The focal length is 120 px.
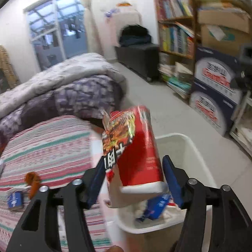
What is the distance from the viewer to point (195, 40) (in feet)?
1.703

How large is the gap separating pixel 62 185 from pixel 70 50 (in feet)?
8.594

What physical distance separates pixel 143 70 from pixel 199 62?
0.673 meters

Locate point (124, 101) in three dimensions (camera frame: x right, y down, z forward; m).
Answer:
(-0.019, -0.208, 1.010)

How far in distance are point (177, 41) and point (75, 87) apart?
2.796 ft

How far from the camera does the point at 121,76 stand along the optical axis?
65.2cm

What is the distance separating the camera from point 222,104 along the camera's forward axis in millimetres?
501

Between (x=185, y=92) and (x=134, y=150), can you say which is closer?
(x=134, y=150)

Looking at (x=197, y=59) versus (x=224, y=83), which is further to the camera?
(x=197, y=59)

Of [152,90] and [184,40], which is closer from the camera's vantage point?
[184,40]

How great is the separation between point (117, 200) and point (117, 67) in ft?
7.103

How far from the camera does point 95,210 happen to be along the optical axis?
0.651 ft

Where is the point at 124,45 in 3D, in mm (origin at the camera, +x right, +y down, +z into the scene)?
(-45, -1135, 1442)

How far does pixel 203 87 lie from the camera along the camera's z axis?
2.023 feet

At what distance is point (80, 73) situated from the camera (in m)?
0.539

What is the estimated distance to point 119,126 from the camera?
0.109 m

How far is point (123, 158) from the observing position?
0.324 ft
